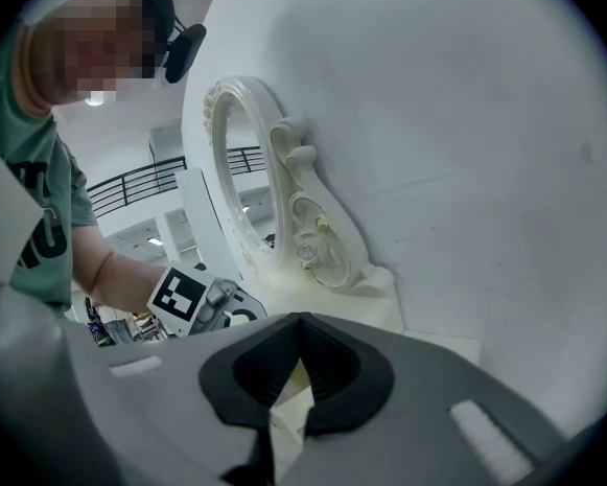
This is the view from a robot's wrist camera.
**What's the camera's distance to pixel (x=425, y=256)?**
0.181 m

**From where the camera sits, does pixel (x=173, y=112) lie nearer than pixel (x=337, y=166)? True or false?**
false

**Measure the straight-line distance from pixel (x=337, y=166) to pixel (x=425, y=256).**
0.182 m

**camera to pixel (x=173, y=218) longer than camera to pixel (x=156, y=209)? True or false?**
true

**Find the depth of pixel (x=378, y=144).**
0.172 m

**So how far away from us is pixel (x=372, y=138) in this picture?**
0.173 m

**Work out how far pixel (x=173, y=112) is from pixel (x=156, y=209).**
2.685 m

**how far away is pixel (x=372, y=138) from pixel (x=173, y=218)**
4.010 m

